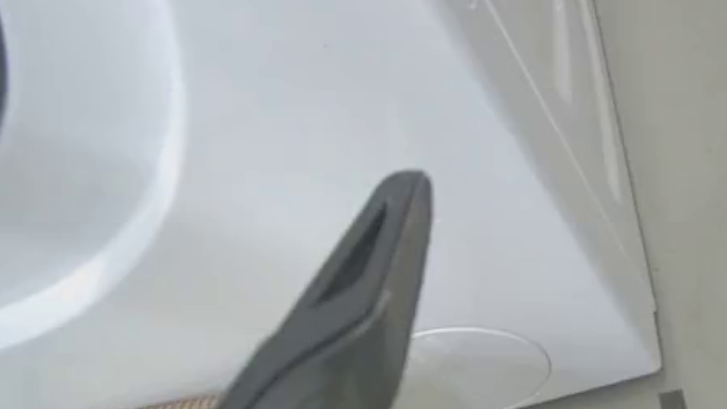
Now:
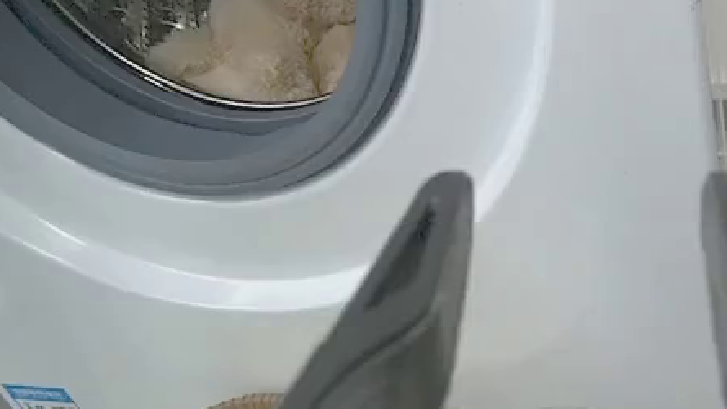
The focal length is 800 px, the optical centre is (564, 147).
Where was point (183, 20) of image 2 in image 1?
out of view
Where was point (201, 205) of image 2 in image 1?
out of view
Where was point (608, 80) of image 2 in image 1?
out of view
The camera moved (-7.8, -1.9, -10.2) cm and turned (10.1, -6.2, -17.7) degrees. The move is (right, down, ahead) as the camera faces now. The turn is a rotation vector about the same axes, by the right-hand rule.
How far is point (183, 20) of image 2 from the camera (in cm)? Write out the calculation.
Match in image 1: out of view, so can't triangulate
Depth by eye ≈ 63.1 cm
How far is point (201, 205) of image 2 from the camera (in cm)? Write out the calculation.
Match in image 1: out of view, so can't triangulate
Depth by eye ≈ 51.2 cm
